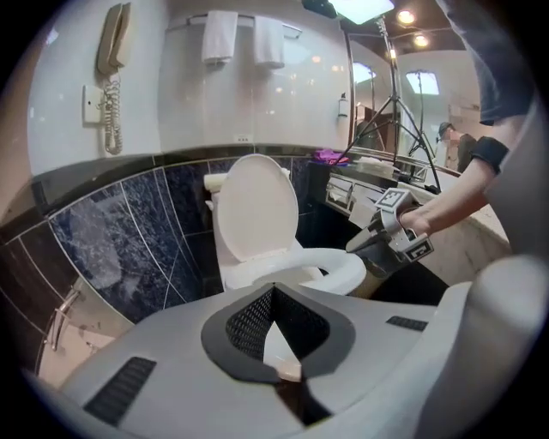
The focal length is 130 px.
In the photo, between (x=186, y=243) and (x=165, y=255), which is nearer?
(x=165, y=255)

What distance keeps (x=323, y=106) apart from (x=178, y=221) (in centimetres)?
110.6

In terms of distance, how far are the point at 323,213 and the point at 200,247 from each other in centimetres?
94.7

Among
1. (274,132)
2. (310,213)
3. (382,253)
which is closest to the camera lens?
(382,253)

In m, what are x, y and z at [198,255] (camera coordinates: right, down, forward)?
(-0.487, 0.254, 0.788)

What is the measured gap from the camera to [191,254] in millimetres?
765

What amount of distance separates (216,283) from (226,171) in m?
0.825

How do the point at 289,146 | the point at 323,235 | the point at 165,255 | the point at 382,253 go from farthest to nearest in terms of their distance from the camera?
1. the point at 323,235
2. the point at 289,146
3. the point at 165,255
4. the point at 382,253

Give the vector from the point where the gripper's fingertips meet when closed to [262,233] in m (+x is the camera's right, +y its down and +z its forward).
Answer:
(-0.048, 0.018, 0.456)

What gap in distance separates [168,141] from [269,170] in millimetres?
503

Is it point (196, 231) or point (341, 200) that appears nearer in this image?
point (341, 200)

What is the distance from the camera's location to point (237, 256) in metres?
0.536

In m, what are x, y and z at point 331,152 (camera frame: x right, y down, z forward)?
(0.390, -0.423, 0.744)

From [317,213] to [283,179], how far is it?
22.46 inches

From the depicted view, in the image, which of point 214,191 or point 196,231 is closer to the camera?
point 214,191

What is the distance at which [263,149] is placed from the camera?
0.643m

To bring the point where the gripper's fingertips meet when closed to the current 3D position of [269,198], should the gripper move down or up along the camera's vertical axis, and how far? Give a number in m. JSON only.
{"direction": "up", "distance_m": 0.134}

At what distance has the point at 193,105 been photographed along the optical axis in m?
0.429

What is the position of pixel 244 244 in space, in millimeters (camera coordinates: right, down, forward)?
(-117, 118, 545)

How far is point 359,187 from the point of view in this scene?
0.488 metres

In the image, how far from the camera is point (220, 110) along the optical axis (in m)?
0.482

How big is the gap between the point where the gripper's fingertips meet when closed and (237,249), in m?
0.459

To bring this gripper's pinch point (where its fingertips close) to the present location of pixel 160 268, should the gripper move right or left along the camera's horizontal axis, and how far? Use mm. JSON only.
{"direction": "left", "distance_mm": 415}

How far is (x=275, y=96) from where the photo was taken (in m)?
0.528

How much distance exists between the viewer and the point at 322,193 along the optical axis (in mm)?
720

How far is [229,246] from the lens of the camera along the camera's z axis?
51.6cm

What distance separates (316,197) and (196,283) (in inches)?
37.11
